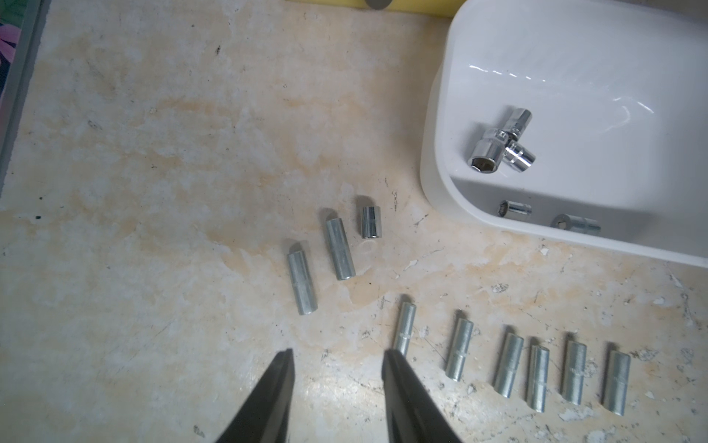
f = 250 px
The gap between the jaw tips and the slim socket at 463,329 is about 6 inches.
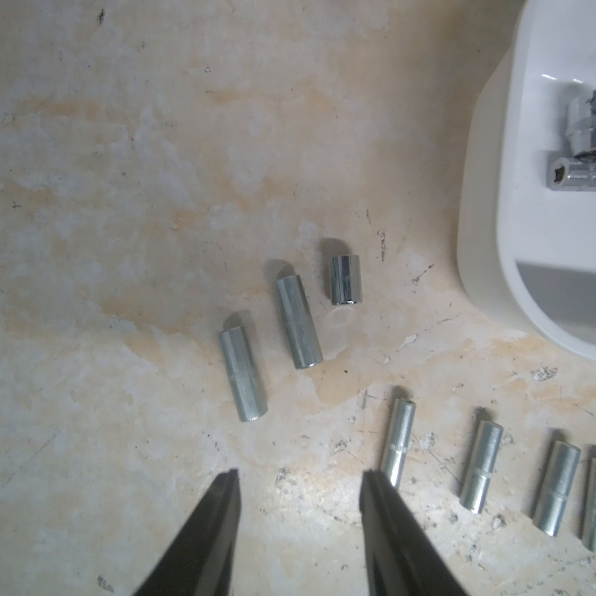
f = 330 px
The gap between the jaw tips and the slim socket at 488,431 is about 5 inches.
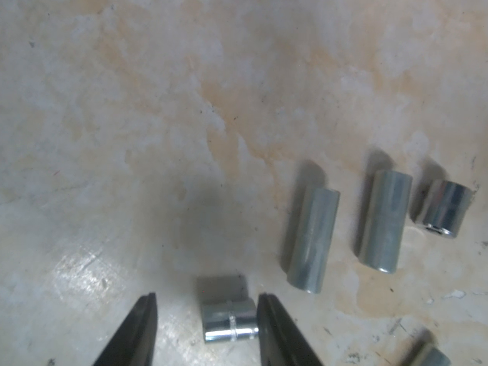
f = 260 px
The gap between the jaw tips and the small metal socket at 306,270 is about 2 inches.
